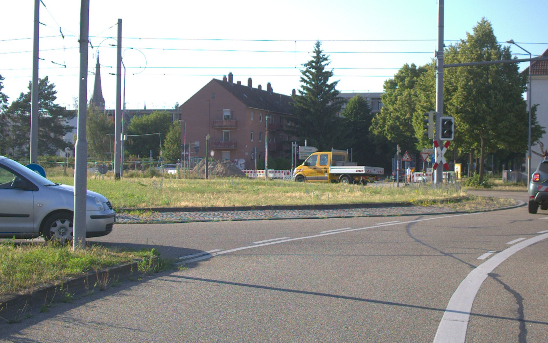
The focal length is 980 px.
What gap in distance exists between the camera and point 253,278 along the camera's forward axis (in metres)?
12.1

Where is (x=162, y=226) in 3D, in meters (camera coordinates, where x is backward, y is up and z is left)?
(-19.39, -1.15, 2.18)

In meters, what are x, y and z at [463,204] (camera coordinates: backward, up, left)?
(-30.75, -1.15, -6.01)

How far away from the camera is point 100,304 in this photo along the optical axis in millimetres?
9547

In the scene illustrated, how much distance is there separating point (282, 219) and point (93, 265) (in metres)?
11.4

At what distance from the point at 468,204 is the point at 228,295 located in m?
21.2

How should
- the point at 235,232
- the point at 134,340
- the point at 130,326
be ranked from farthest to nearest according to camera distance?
the point at 235,232 > the point at 130,326 > the point at 134,340

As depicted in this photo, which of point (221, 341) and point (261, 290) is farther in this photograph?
point (261, 290)

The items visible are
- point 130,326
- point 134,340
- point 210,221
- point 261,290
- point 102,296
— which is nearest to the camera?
point 134,340

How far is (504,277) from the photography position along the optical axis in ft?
43.4

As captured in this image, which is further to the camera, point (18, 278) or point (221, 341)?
point (18, 278)

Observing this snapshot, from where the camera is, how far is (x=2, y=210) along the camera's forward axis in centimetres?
1468

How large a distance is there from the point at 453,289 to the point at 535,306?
1213 millimetres

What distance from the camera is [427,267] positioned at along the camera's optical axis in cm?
1413

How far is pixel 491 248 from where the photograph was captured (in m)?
17.3

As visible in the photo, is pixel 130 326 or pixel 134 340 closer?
pixel 134 340

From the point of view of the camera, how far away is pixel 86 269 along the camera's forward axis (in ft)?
35.2

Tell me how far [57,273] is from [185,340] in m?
2.81

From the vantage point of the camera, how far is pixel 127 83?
5246 centimetres

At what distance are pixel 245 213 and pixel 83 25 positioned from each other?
11.0m

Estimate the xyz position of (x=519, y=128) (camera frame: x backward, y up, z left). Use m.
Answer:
(-69.08, 2.76, -17.45)

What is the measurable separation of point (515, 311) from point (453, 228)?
11187mm

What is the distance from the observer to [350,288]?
1152cm
